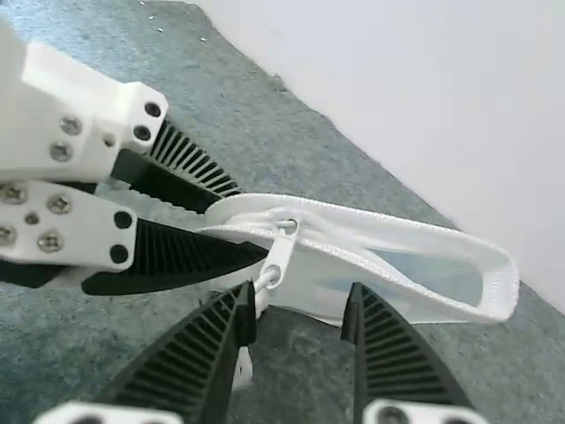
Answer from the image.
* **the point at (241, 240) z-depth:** 0.182 m
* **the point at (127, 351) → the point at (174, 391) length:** 0.213 m
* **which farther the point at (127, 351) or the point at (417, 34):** the point at (417, 34)
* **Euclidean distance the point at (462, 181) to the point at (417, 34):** 0.187 m
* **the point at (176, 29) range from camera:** 0.616 m
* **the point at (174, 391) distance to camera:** 0.083 m
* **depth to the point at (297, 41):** 0.598 m
